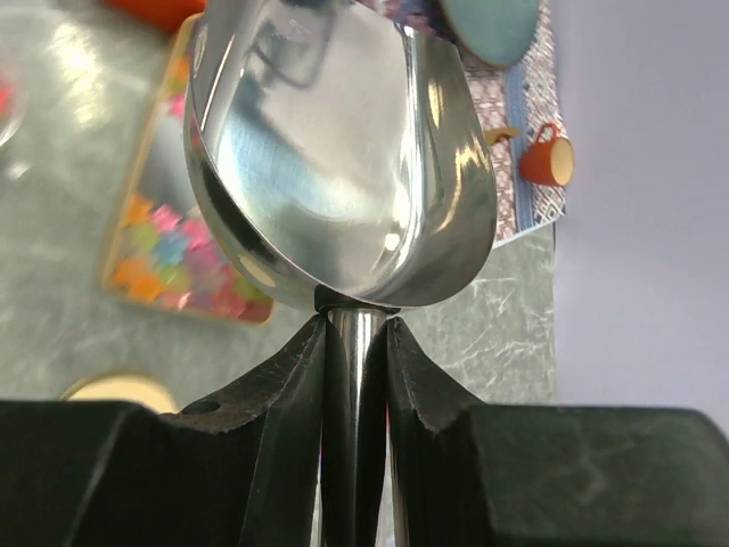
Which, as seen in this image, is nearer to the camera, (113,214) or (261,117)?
(261,117)

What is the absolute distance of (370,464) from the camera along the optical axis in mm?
119

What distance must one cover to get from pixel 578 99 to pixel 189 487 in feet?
2.411

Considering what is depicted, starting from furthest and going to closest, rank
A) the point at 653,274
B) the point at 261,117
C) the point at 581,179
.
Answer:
the point at 581,179 > the point at 653,274 > the point at 261,117

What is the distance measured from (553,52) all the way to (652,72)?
0.461 ft

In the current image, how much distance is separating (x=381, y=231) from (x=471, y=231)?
0.114 feet

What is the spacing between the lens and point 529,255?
0.648 meters

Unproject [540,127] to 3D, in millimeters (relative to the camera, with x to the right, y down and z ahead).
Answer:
(240, -207, 640)

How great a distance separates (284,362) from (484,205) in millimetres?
108

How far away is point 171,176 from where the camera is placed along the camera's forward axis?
323mm

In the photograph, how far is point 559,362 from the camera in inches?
28.67

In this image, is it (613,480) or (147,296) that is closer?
(613,480)

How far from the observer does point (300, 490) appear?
0.095m

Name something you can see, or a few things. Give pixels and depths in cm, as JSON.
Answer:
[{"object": "pastel tray", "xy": [171, 256], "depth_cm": 32.1}]

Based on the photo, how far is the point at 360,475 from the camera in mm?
117

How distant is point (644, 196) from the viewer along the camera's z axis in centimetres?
60.6

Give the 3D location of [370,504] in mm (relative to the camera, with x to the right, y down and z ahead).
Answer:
(-1, 61, 117)

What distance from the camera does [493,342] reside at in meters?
0.607
